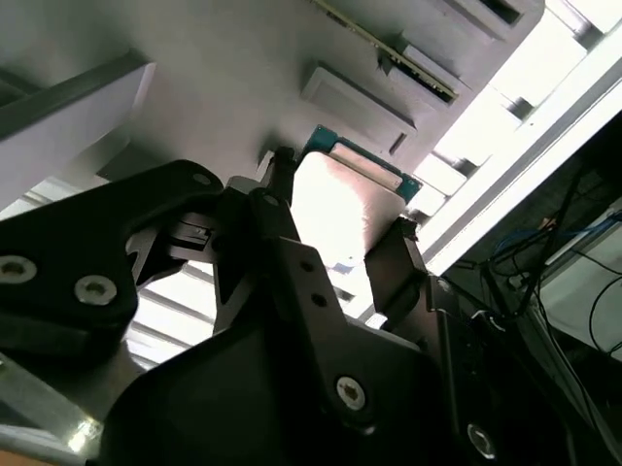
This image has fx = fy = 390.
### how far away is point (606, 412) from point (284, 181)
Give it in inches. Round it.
~82 in

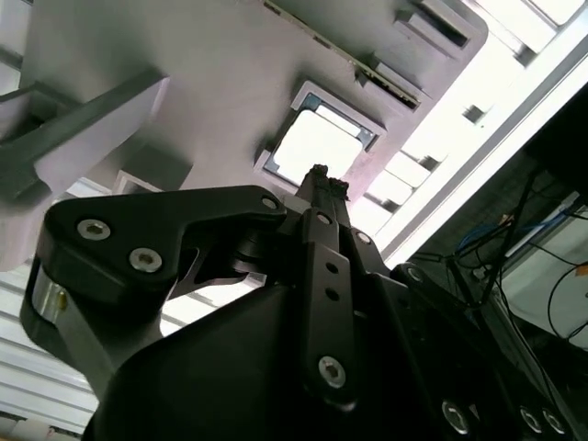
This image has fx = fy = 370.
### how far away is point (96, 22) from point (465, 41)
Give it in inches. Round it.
~8 in

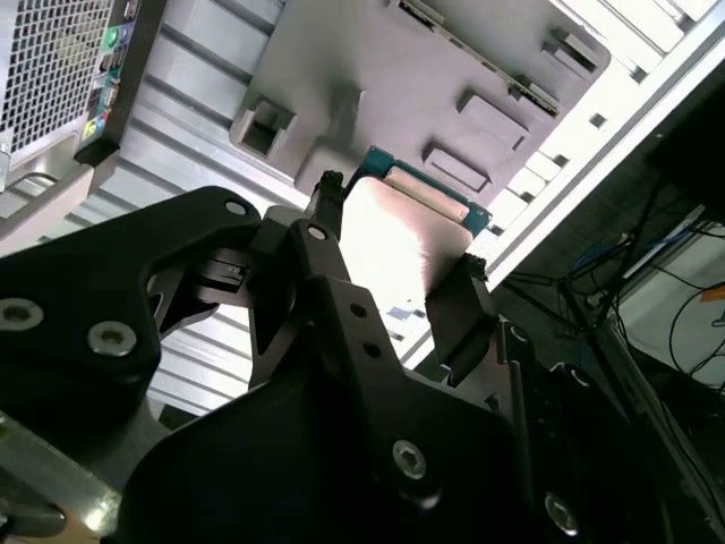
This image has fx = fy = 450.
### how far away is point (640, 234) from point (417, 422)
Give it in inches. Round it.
~54 in

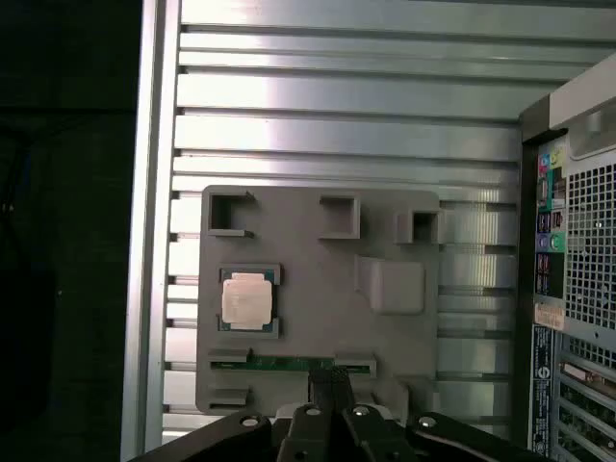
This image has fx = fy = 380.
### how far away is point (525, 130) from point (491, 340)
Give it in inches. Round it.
~8 in

